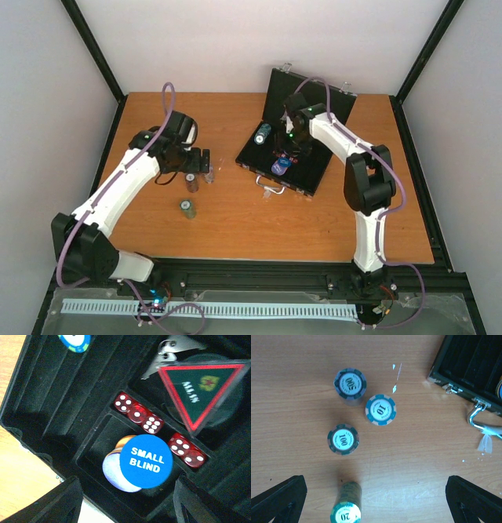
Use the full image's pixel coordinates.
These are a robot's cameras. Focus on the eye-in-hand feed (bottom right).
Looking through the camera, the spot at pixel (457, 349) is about 258 millimeters away.
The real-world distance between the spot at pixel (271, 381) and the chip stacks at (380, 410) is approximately 188 millimeters.
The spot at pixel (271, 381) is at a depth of 244 millimeters.
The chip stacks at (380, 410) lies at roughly 196 millimeters from the camera.
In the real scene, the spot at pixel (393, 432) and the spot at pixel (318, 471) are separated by 145 millimeters, point to point.
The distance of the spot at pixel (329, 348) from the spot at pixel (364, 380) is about 114 millimeters.
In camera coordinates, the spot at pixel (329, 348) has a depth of 252 millimeters.
